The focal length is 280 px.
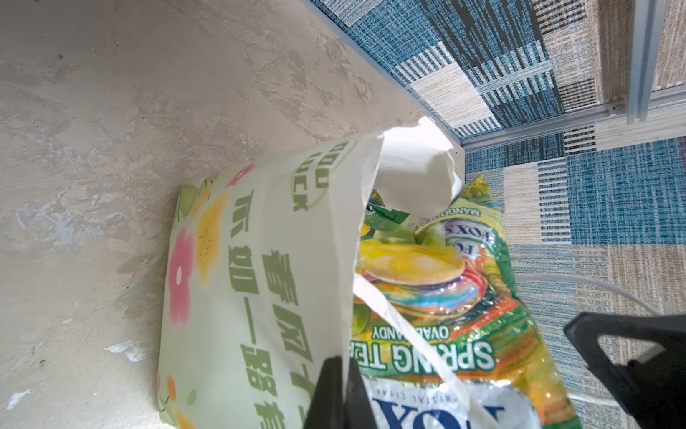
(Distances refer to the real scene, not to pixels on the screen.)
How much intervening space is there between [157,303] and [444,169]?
0.907ft

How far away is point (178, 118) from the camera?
0.945 feet

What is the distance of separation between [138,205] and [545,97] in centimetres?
83.9

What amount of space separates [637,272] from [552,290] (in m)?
0.160

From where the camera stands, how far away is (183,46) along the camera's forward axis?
0.971 feet

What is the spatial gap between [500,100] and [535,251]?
38.3cm

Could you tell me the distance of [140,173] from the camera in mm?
261

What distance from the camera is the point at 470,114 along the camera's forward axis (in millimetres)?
769

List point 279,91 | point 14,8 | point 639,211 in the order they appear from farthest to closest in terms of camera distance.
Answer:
point 639,211, point 279,91, point 14,8

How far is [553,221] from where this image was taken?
0.736 metres

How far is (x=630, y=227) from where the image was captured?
63.5 centimetres

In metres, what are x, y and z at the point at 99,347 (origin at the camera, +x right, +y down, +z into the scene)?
(-0.205, 0.105, 0.233)

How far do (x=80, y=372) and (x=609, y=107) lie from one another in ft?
3.371

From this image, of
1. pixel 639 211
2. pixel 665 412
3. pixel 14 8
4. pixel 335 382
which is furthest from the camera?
pixel 639 211

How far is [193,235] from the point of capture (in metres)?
0.198

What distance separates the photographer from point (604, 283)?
25.60 inches

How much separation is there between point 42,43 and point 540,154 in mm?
965

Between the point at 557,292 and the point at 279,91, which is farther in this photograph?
the point at 557,292

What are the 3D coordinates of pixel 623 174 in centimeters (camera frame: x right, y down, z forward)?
(65.1, -8.7, 65.7)

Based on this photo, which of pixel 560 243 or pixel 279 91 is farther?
pixel 560 243

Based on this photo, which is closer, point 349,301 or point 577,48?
point 349,301

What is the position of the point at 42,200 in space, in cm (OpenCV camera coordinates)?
(-23.4, -1.0, 21.4)

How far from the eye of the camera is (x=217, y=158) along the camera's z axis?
315 mm
